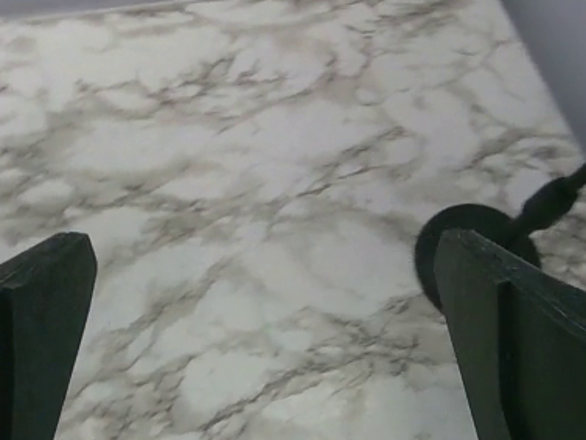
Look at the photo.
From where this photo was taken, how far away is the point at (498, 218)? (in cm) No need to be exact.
54 centimetres.
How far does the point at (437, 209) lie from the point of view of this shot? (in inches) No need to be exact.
Approximately 22 inches.
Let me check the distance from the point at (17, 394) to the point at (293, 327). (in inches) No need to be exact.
Somewhere around 15 inches.
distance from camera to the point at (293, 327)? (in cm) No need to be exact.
Close to 49 centimetres.
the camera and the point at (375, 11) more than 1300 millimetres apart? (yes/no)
no
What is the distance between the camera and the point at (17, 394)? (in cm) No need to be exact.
Depth: 11 centimetres.
